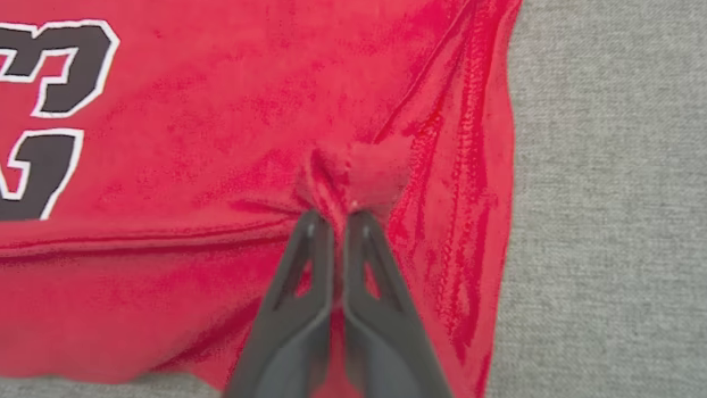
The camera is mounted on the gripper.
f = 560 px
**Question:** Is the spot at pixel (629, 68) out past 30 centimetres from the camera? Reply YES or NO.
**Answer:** NO

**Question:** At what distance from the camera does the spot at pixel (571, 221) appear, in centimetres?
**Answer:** About 15.2 centimetres from the camera.

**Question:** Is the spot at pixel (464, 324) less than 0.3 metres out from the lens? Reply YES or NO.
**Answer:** YES

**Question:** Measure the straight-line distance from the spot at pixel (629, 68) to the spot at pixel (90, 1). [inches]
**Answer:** Approximately 7.5 inches.

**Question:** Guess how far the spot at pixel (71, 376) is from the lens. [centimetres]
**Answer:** Somewhere near 16.2 centimetres.

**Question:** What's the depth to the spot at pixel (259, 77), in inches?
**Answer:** It's about 7.0 inches away.

